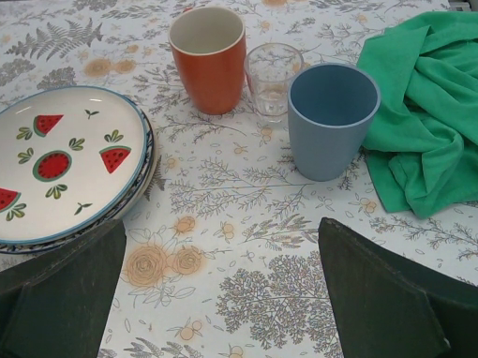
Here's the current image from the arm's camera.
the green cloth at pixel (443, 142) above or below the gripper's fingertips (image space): Above.
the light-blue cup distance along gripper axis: 211 millimeters.
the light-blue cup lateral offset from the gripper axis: Right: 106 millimeters.
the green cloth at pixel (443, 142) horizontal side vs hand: Right.
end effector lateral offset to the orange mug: Left: 24 millimeters.
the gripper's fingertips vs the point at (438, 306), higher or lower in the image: Higher.
